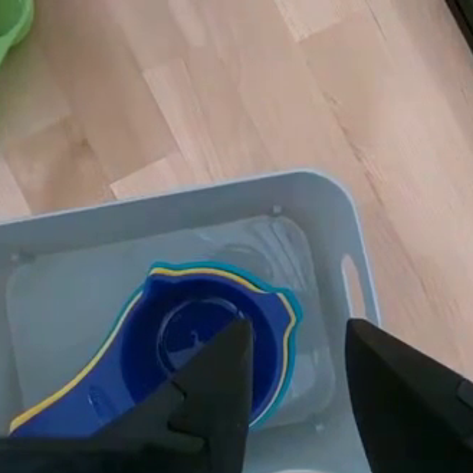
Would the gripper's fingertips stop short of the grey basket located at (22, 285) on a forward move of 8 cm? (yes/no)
yes

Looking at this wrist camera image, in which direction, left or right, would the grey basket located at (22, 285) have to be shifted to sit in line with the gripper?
right

